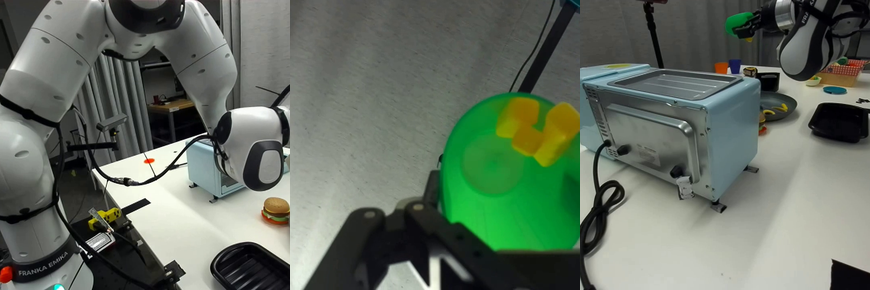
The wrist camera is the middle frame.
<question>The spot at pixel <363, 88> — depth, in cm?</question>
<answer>It's about 122.4 centimetres away.</answer>
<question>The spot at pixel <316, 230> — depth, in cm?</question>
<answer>It's about 135.4 centimetres away.</answer>
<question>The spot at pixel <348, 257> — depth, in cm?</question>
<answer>It's about 9.2 centimetres away.</answer>
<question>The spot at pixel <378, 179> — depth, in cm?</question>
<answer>It's about 120.3 centimetres away.</answer>
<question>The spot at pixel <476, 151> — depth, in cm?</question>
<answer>It's about 16.2 centimetres away.</answer>
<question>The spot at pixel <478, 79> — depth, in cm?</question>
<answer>It's about 102.7 centimetres away.</answer>
